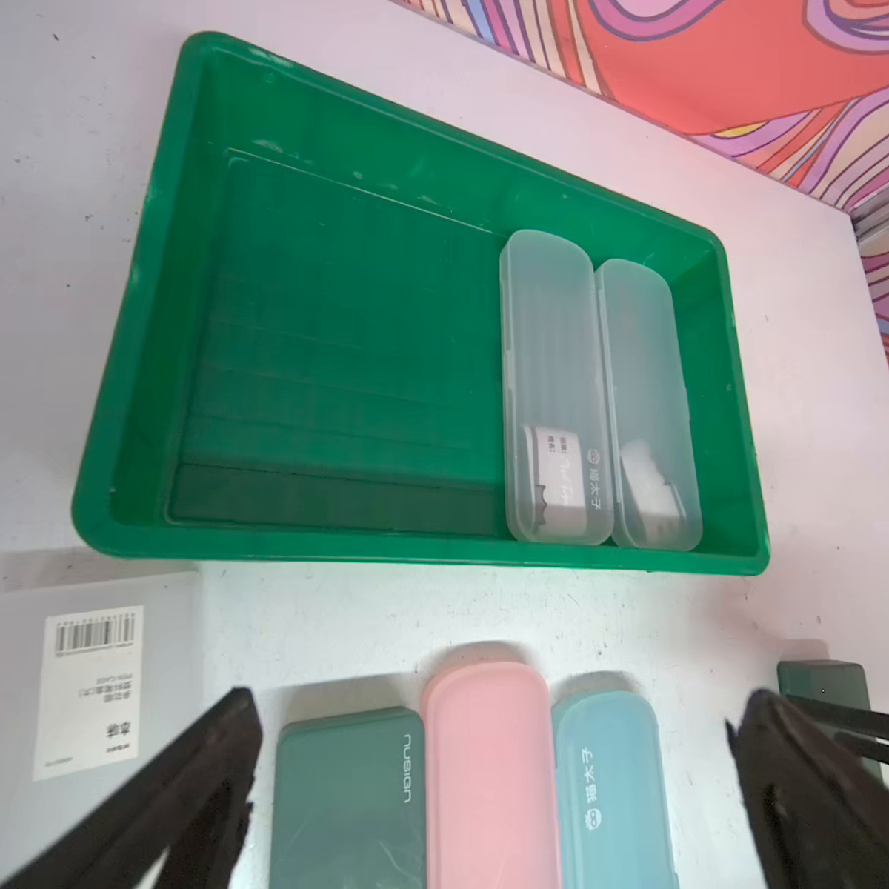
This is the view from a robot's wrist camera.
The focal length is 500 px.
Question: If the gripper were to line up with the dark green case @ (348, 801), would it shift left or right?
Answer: Relative to the gripper, the dark green case @ (348, 801) is on the left.

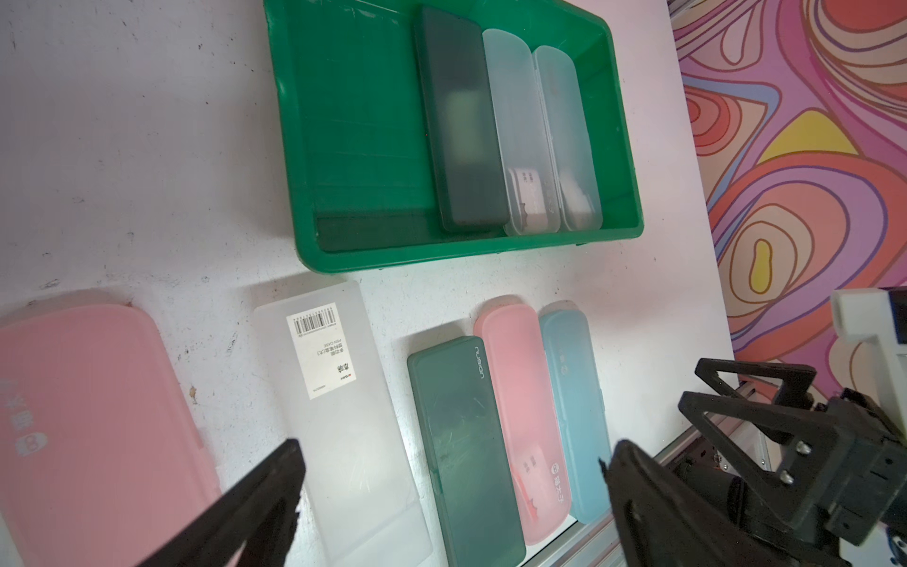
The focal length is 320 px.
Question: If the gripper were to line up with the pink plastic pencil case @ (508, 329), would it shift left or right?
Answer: Relative to the gripper, the pink plastic pencil case @ (508, 329) is on the right.

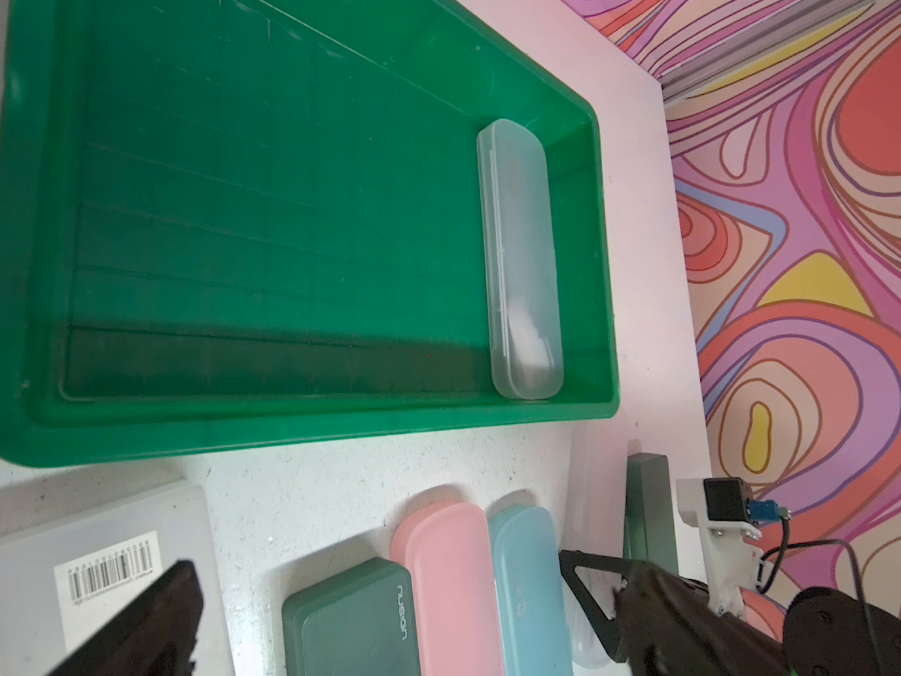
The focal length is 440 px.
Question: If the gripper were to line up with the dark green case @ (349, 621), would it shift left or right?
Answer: Relative to the gripper, the dark green case @ (349, 621) is on the left.

